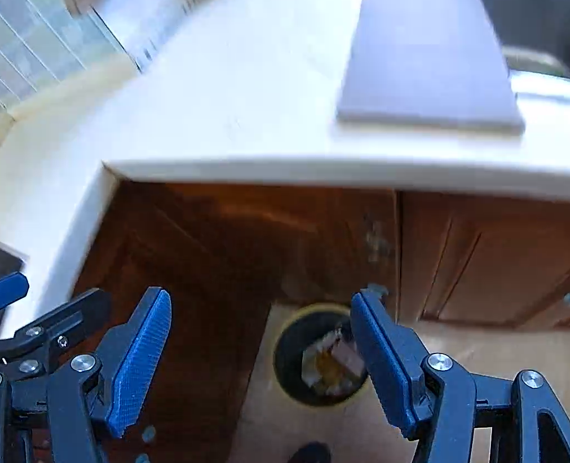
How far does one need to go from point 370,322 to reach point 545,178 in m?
0.220

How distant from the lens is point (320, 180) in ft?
0.967

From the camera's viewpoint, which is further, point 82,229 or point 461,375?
point 82,229

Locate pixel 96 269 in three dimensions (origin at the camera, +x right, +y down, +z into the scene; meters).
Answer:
(-0.239, 0.052, 0.387)

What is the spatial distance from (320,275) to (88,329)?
0.481 m

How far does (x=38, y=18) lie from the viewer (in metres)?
0.362

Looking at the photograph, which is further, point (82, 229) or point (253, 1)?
point (253, 1)

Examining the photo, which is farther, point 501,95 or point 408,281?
point 408,281

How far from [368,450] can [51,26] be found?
114.3cm

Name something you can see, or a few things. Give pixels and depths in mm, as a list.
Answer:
- trash (327,364): 811 mm

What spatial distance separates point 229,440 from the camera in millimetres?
821

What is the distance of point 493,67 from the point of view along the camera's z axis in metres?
0.249

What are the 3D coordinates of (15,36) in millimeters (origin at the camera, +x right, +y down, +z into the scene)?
(-477, -347, 394)

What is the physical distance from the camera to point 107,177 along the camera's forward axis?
1.235ft

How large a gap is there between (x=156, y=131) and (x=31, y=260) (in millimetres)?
225

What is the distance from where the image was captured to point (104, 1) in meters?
0.363

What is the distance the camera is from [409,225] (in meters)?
0.367

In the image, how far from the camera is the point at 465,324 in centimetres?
78.3
